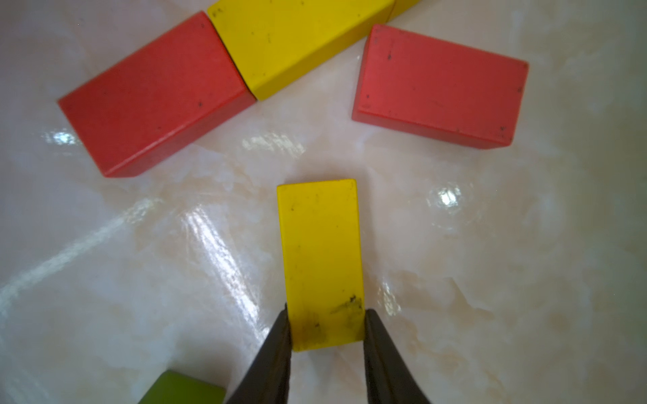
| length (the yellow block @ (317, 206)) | 5.8 cm |
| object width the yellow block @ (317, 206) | 2.9 cm |
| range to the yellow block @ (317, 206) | 8.3 cm |
